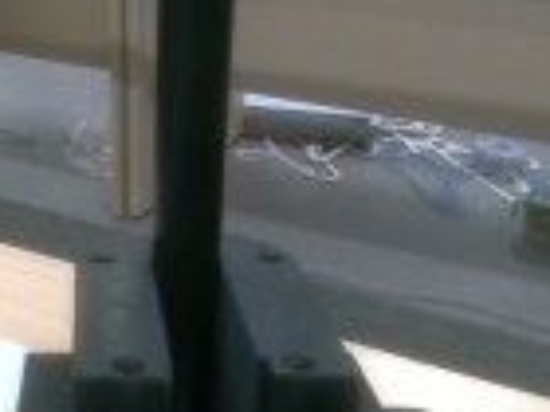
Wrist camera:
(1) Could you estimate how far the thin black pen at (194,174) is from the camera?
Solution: approximately 91 millimeters
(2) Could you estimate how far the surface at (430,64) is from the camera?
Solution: approximately 1427 millimeters
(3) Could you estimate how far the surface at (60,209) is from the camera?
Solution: approximately 1793 millimeters
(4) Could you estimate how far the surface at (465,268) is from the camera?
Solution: approximately 1715 millimeters
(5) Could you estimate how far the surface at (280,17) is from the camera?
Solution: approximately 1456 millimeters
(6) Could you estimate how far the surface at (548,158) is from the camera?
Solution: approximately 2067 millimeters
